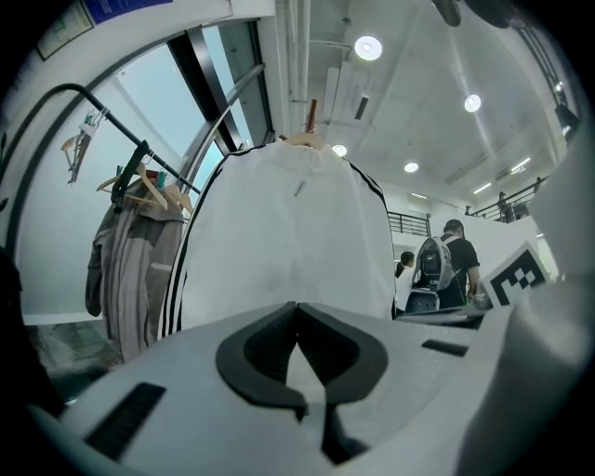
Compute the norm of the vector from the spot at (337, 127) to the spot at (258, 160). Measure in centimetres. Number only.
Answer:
495
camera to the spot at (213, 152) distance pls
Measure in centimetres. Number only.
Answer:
131
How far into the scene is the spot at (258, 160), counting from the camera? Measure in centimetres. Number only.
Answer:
33
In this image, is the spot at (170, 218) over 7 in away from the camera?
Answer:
yes
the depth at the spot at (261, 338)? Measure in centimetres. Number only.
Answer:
7
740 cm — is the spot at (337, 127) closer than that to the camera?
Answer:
yes
